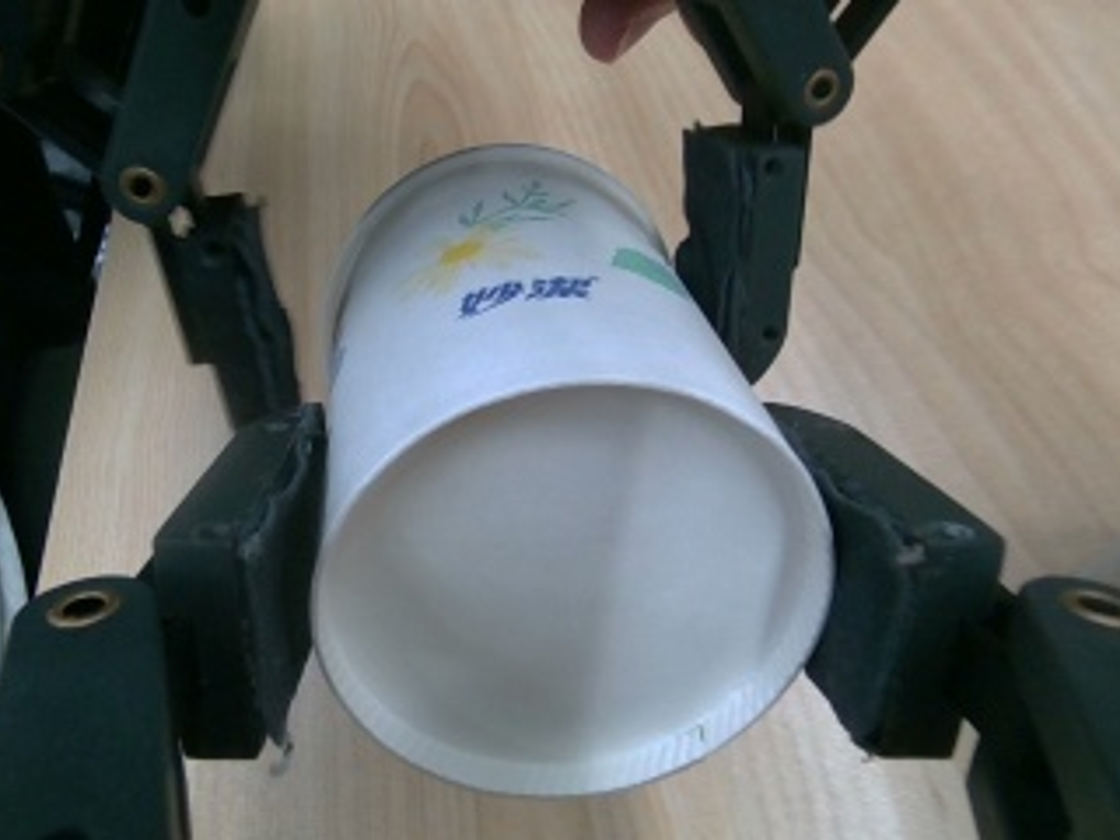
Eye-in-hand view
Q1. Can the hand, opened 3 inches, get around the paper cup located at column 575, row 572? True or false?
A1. true

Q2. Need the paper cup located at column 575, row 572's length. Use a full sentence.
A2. The maximum extent of the paper cup located at column 575, row 572 is roughly 7.8 centimetres.

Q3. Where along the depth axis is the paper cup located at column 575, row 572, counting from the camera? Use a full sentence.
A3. Measured from the camera, the paper cup located at column 575, row 572 is 7.4 centimetres away.

